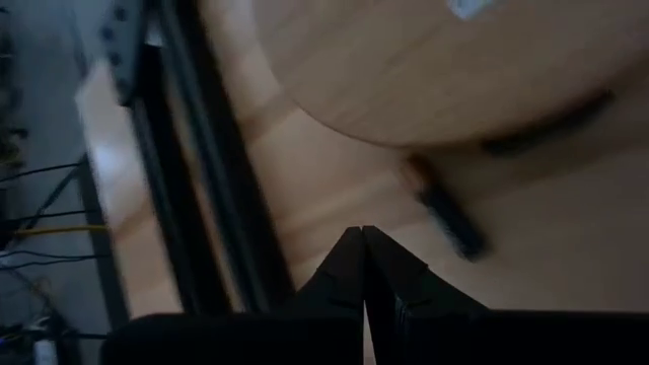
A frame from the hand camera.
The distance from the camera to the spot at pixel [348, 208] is six inches.
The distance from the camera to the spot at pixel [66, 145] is ninety-six inches.
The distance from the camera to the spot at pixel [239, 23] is seven inches.
